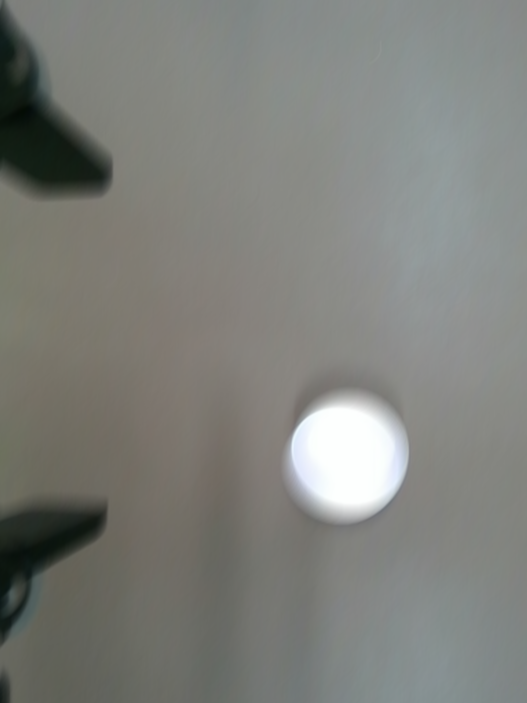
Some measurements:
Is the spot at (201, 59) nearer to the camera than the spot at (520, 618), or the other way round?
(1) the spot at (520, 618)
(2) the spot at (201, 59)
1
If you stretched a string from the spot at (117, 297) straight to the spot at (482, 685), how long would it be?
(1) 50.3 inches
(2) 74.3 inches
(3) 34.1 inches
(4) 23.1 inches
4
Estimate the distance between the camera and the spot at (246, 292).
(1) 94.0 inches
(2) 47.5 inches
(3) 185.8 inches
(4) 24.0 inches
4
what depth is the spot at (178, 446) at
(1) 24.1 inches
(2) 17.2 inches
1
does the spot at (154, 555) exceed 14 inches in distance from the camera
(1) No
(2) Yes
2
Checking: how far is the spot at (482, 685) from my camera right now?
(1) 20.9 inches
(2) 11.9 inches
1
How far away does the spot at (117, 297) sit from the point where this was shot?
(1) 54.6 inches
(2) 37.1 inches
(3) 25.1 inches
3
